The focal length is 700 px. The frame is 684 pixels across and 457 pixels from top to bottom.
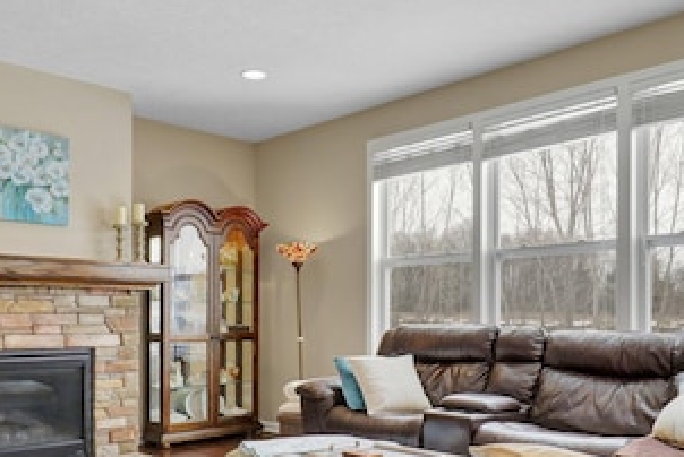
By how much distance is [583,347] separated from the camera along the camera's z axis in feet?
12.9

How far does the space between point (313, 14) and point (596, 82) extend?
1.77 metres

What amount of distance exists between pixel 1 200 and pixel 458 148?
3.16m

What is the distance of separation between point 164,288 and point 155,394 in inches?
34.6

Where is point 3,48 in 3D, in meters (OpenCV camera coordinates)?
(-2.12, -1.10, 4.53)

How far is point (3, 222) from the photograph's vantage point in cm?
470

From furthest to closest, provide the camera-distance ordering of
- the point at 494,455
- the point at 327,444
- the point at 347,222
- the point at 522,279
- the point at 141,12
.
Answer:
the point at 347,222
the point at 522,279
the point at 141,12
the point at 327,444
the point at 494,455

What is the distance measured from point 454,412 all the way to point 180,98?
324 cm

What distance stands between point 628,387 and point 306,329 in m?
3.08

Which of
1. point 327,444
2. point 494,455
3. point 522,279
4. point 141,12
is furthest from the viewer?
point 522,279

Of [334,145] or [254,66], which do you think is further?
[334,145]

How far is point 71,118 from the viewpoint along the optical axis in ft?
16.7

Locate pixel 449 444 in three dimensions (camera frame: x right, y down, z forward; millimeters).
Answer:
(578, 1169, 3662)

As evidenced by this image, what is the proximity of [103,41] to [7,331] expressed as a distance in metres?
1.97

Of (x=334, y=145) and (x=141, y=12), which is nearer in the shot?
(x=141, y=12)

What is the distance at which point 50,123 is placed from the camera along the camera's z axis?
4.97 m

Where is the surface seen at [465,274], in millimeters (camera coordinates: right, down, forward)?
(891, 354, 5082)

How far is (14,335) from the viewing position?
4600 millimetres

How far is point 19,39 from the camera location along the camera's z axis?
4.38 meters

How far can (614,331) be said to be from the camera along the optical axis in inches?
161

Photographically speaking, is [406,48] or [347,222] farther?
[347,222]

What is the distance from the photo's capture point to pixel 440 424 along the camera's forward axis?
3.74m

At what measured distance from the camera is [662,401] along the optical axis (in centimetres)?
349
